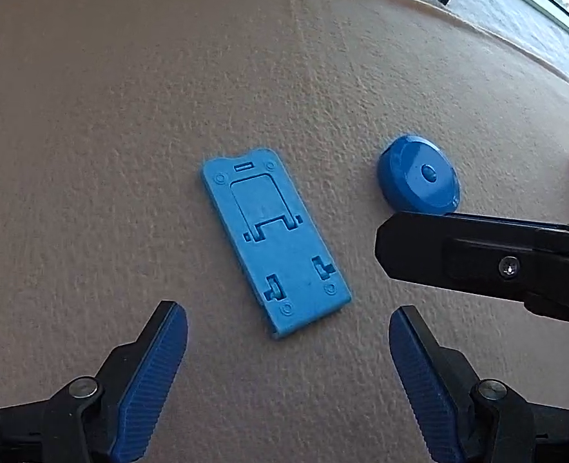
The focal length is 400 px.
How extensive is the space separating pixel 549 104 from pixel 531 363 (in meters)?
0.30

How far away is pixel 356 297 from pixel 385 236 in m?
0.07

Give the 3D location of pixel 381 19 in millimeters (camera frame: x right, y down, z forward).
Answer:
(75, -161, 267)

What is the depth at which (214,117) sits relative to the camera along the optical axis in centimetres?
17.8

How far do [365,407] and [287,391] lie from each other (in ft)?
0.12

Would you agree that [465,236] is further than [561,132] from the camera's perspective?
No

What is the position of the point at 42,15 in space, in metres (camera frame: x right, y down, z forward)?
(-0.131, -0.113, 0.160)

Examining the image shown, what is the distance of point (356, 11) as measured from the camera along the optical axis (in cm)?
25.7

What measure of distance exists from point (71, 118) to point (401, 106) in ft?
0.62

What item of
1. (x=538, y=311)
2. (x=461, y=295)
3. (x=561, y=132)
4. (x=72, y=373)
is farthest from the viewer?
(x=561, y=132)

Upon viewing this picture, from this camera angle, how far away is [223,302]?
150 millimetres

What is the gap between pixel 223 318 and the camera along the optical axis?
14.8 cm

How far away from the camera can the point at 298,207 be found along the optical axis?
17.1cm

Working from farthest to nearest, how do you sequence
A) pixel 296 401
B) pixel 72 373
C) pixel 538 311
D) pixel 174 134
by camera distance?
pixel 174 134, pixel 296 401, pixel 72 373, pixel 538 311

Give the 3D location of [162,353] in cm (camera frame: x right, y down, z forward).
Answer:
(-3.4, 3.4, 10.2)

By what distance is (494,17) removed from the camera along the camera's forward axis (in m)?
0.39

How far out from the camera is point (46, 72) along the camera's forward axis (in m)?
0.15

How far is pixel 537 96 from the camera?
1.112 feet

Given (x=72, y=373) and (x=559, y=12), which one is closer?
(x=72, y=373)

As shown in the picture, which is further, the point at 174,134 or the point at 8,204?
the point at 174,134

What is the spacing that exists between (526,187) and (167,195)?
10.09 inches

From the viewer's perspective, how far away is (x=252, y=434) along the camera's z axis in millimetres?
135

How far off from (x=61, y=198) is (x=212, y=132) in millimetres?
74
